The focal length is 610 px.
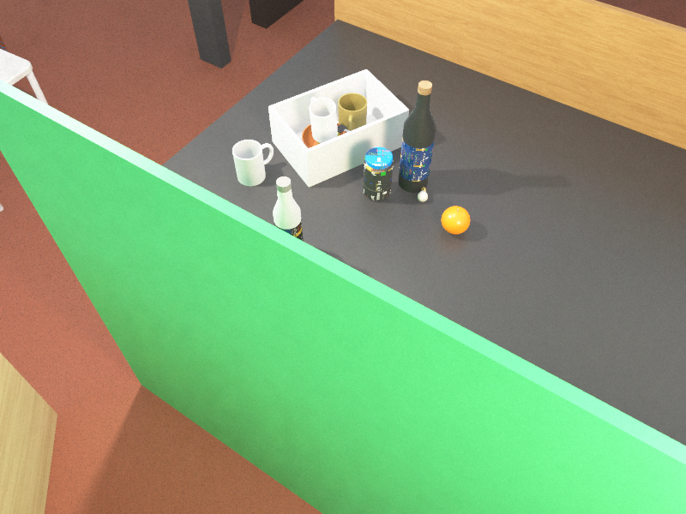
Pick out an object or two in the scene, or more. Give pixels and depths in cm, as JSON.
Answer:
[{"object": "jar", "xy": [377, 173], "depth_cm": 144.6}, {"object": "bottle", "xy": [287, 210], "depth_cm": 129.0}, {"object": "mug", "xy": [323, 124], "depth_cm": 150.2}]

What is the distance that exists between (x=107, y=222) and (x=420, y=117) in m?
0.704

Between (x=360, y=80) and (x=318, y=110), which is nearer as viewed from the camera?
(x=318, y=110)

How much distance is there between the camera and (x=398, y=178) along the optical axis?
1566 millimetres

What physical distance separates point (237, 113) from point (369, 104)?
0.375m

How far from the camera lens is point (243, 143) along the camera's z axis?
5.029 feet

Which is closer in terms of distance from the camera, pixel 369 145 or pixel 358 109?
pixel 369 145

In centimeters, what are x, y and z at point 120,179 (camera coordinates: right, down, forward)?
(-34.9, -12.2, 95.7)

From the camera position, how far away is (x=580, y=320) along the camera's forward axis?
1317mm

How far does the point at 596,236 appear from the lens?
1460mm

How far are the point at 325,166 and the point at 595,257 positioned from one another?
68.1 centimetres

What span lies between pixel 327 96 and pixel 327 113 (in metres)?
0.106

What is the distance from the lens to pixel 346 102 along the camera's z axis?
1656mm

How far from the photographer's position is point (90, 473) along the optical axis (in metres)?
1.858

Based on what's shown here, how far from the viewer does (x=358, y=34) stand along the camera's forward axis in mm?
1967

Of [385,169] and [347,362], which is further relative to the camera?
[385,169]

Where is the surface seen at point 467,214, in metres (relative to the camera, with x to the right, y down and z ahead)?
(0.292, -0.099, 1.431)

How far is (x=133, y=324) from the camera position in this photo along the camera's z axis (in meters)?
1.538
